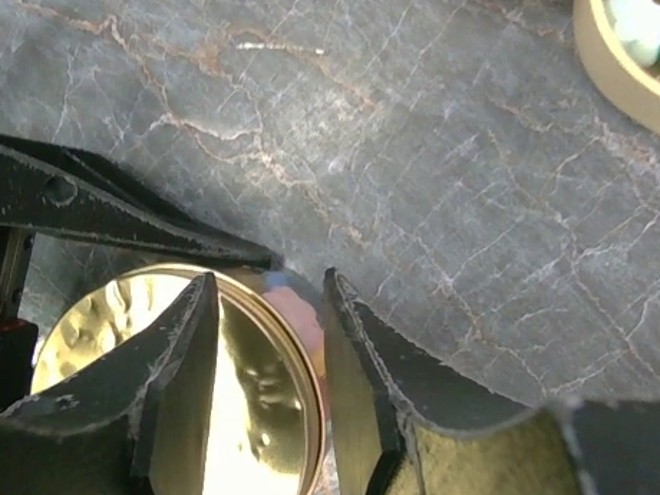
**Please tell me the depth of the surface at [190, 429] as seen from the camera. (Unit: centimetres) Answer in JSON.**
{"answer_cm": 10.2}

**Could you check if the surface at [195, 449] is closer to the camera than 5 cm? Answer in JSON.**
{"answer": false}

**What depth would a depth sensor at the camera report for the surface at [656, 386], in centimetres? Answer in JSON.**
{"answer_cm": 19.8}

